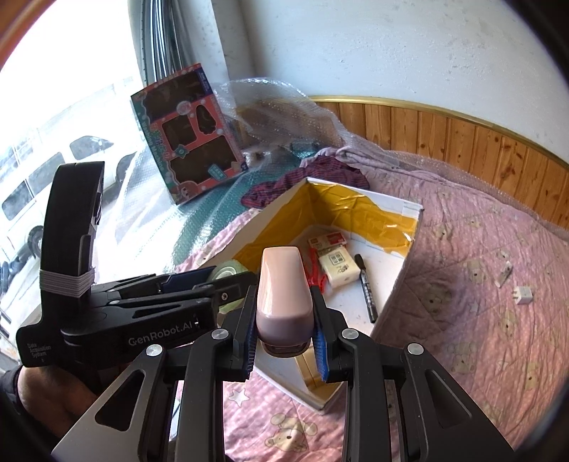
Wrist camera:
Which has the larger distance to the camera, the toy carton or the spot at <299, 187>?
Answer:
The toy carton, it's more distant.
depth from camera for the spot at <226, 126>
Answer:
Maybe 27.1 inches.
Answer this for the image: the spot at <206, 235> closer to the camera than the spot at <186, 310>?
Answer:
no
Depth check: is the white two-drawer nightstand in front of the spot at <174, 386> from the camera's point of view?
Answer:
I can't answer that: there isn't a white two-drawer nightstand in the photo.
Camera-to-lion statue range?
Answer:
I don't see the lion statue anywhere in the frame.
